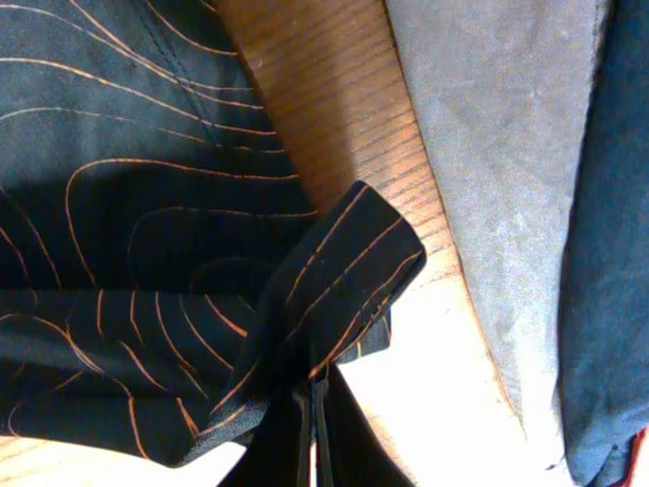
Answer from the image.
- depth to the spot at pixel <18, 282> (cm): 15.1
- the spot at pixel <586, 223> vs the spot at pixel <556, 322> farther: spot at pixel <556, 322>
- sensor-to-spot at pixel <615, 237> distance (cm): 14.7
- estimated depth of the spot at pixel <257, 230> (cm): 15.5
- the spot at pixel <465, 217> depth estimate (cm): 15.8
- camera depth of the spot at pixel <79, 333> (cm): 15.7
